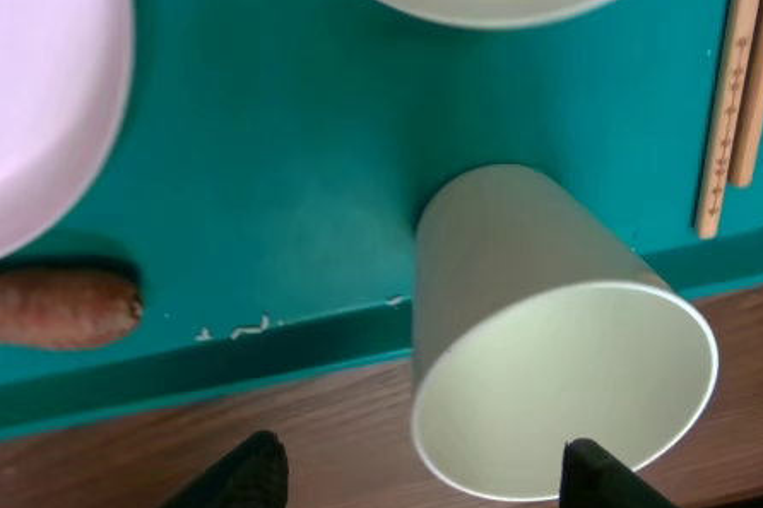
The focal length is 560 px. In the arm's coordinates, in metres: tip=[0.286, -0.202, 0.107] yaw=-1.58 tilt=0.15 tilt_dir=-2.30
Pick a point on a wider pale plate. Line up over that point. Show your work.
Wider pale plate: at (4, 24)
Spot straight below the gripper: (385, 187)
Offset right in the image ≈ -0.102 m
Offset up in the image ≈ 0.054 m
Image right, in the arm's axes = (cos(yaw), sin(yaw)) = (cos(-1.58), sin(-1.58)) = (-0.009, -1.000)
Image up, in the arm's axes = (-sin(yaw), cos(yaw)) = (1.000, -0.009)
Move = offset right · image right + offset up · image up = -0.102 · (-0.009, -1.000) + 0.054 · (1.000, -0.009) = (0.055, 0.102) m
New position = tip + move = (0.286, -0.202) + (0.055, 0.102) = (0.341, -0.100) m
Distance to move = √(0.055² + 0.102²) = 0.116 m
Lined up before moving (within 0.02 m)? 0.116 ≥ 0.02, so no
